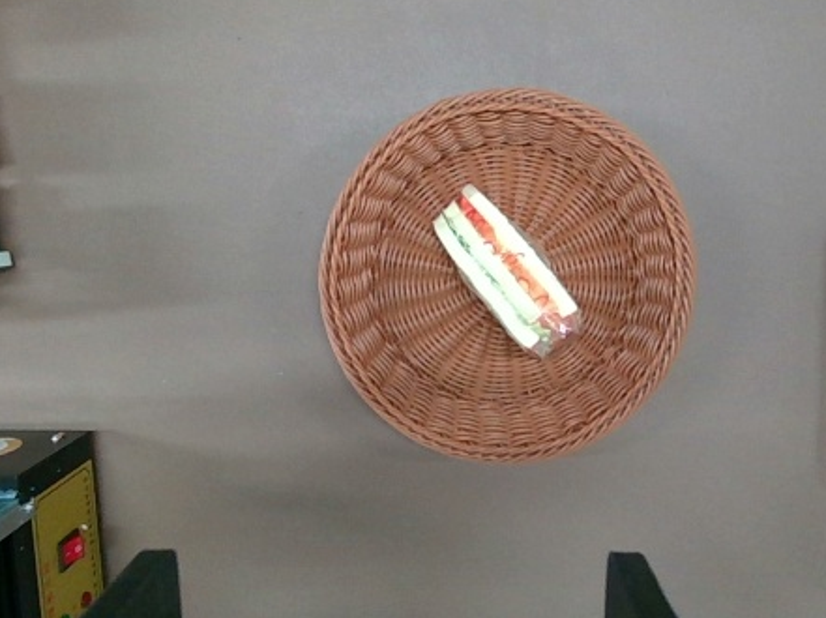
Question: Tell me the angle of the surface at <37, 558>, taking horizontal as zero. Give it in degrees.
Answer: 85 deg

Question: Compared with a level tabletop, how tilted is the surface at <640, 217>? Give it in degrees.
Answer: 58 deg

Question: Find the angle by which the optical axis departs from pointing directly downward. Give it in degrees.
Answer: 8 deg

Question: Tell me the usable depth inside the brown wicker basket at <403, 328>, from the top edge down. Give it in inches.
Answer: 2 inches

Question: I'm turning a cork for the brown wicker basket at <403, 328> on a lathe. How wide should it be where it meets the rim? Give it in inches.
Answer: 11 inches

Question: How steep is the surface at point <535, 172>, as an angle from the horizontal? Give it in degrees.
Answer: 1 deg

